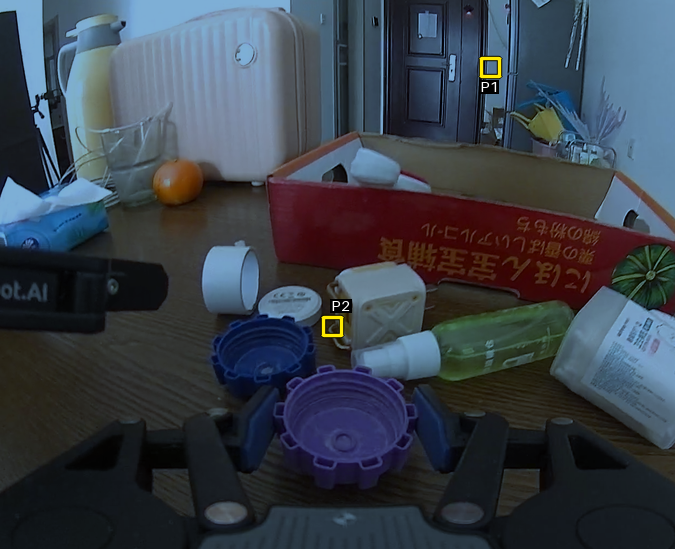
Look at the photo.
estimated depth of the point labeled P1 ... 151.6 inches
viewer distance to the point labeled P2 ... 9.4 inches
